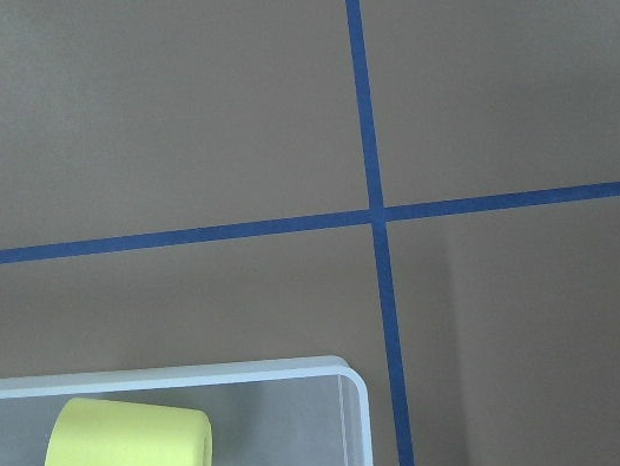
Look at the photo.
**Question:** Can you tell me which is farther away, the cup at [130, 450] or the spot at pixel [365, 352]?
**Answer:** The spot at pixel [365, 352].

